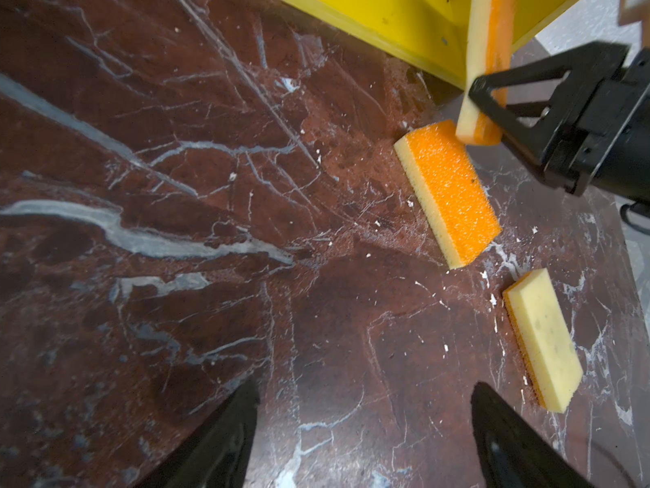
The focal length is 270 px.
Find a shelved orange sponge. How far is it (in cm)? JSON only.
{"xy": [431, 153], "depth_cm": 23.6}
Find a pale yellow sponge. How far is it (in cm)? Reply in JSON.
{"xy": [542, 334], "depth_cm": 26.8}
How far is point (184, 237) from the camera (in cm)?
13.7
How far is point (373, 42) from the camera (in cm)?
24.6
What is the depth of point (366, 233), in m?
0.201
